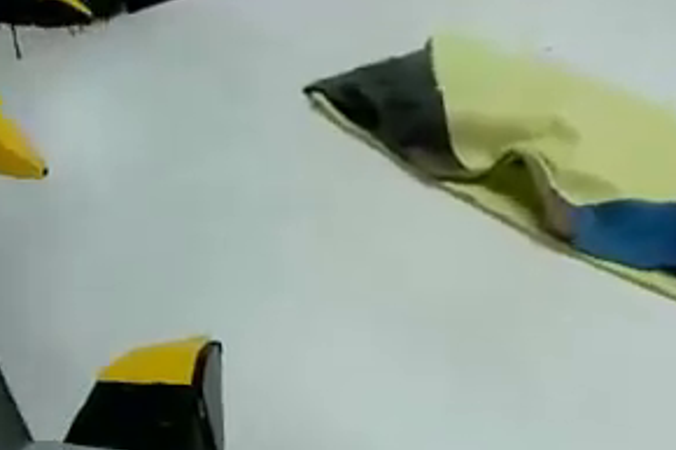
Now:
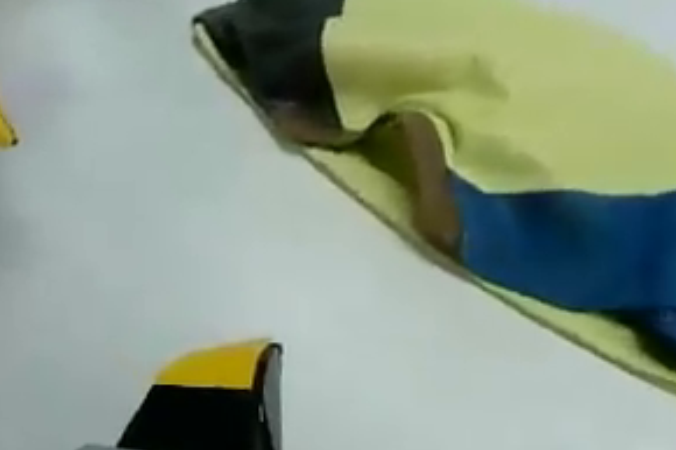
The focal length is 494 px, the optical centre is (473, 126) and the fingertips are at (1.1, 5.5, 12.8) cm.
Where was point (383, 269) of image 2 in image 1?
[524, 256]
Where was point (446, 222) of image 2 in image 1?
[563, 225]
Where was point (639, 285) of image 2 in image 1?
out of view
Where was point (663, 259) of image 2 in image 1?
out of view
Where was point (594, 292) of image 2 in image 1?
[660, 257]
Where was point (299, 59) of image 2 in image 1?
[426, 120]
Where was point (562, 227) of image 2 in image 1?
[632, 220]
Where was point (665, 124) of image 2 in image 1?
out of view
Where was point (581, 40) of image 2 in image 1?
[617, 101]
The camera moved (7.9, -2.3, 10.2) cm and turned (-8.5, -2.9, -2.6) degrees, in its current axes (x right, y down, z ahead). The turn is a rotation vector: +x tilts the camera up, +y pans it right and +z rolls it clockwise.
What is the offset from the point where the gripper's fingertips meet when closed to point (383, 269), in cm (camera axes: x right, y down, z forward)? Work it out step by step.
Same point in image 1: (524, 256)
Lens distortion: small
Without the rotation = (524, 256) rotated by (8.5, 2.9, 2.6) degrees = (543, 183)
Disparity in x = 543 - 383 = 160 px
Pixels from centre = 543 - 473 = 70 px
Depth = (focal length × move right - pixels from centre × move ahead) / disparity = (494 × 7.9 - 70 × 10.2) / 160 = (3902.6 - 714) / 160 = 3188.6 / 160 = 19.9 cm
Right of the camera ≈ -3.8 cm
Down from the camera ≈ 6.0 cm
Offset = (right, down, depth) - fingertips = (-3.8, 6.0, 19.9) - (1.1, 5.5, 12.8) = (-4.9, 0.5, 7.1) cm
Between the fingers? no
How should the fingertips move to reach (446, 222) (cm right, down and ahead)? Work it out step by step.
Same point in image 1: (563, 225)
Lens distortion: small
Without the rotation = (563, 225) rotated by (8.5, 2.9, 2.6) degrees = (584, 156)
Disparity in x = 584 - 446 = 138 px
Pixels from centre = 584 - 473 = 111 px
Depth = (focal length × move right - pixels from centre × move ahead) / disparity = (494 × 7.9 - 111 × 10.2) / 138 = (3902.6 - 1132.2) / 138 = 2770.4 / 138 = 20.1 cm
Right of the camera = (x - centre x) × depth / focal length = (446 - 473) × 20.1 / 494 = -1.1 cm
Down from the camera = (y - centre y) × depth / focal length = (222 - 126) × 20.1 / 494 = 3.9 cm
Offset = (right, down, depth) - fingertips = (-1.1, 3.9, 20.1) - (1.1, 5.5, 12.8) = (-2.2, -1.6, 7.3) cm
Between the fingers? no
